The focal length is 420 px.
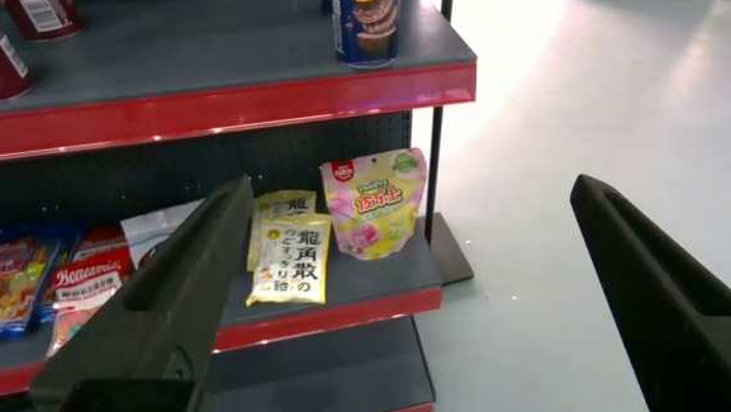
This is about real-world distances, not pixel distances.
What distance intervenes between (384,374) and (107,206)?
73.1cm

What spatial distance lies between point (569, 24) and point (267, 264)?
270.2cm

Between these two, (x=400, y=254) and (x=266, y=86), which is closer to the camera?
(x=266, y=86)

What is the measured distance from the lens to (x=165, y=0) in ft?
1.984

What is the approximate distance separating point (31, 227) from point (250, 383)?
576mm

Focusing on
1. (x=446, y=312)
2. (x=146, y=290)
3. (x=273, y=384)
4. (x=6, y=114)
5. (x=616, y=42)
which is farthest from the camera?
(x=616, y=42)

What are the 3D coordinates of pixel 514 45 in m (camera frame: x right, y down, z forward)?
(0.890, -0.951, 2.428)

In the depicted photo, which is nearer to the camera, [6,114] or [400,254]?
[6,114]

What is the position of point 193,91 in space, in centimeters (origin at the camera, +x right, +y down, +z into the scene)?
(-16.1, -10.7, 39.6)

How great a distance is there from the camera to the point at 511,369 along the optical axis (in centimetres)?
116.0

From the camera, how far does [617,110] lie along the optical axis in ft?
6.587

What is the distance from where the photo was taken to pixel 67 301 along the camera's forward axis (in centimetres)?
69.9

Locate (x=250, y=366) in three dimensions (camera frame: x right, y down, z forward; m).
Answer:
(-0.287, 0.407, 1.057)

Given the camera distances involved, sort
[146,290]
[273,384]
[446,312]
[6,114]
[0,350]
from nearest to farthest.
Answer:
1. [146,290]
2. [6,114]
3. [0,350]
4. [273,384]
5. [446,312]

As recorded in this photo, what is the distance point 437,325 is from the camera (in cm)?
125.1

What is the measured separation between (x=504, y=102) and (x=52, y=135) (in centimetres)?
197.3

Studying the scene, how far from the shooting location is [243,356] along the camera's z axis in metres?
1.073

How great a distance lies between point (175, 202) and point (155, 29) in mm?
437

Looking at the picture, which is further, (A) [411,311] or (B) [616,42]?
(B) [616,42]

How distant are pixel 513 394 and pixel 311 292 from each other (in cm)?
73.7

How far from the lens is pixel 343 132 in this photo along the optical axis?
83.6 centimetres

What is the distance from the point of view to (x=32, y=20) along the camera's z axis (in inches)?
19.20

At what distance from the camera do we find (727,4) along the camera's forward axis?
9.350 feet
